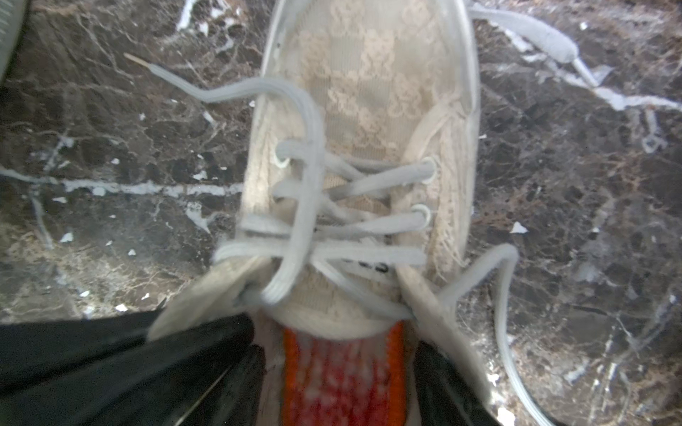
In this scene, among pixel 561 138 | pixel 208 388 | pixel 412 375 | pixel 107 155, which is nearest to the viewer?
pixel 208 388

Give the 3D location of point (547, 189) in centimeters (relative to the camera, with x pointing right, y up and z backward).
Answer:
(11.2, 1.5, -12.7)

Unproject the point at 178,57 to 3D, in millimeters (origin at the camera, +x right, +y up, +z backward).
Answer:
(-95, 90, -143)

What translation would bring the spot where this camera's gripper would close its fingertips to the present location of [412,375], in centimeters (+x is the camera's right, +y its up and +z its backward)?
(2.9, -0.7, 0.0)

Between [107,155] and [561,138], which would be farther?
[107,155]

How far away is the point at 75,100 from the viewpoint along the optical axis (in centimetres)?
14.9

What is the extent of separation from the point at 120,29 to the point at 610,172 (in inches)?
11.32

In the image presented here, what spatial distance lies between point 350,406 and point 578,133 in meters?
0.170

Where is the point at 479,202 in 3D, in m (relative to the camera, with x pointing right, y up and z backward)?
(0.078, 0.008, -0.131)

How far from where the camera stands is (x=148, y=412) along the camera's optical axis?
5.7 centimetres

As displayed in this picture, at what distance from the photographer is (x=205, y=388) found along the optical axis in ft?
0.244

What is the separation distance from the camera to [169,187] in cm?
14.5

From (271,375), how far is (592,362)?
0.550ft

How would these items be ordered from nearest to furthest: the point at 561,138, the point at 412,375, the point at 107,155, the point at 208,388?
the point at 208,388 < the point at 412,375 < the point at 561,138 < the point at 107,155

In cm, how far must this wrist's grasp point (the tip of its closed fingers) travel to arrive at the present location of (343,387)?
1.8

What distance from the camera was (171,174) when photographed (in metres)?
0.145

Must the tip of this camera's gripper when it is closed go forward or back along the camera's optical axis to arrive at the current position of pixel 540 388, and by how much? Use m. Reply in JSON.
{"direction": "forward", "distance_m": 0.035}

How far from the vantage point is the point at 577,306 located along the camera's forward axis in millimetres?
128

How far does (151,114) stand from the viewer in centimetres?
14.5

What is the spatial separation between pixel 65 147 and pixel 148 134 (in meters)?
0.057

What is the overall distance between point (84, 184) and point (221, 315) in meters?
0.154

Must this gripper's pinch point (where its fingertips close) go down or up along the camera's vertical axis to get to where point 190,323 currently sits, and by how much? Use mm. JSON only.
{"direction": "up", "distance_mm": 23}

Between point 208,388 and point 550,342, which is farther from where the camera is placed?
point 550,342

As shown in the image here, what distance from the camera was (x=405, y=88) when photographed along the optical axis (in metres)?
0.095

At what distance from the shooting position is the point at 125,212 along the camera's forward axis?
148mm

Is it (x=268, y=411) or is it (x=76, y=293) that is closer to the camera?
(x=268, y=411)

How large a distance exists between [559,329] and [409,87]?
14.3 cm
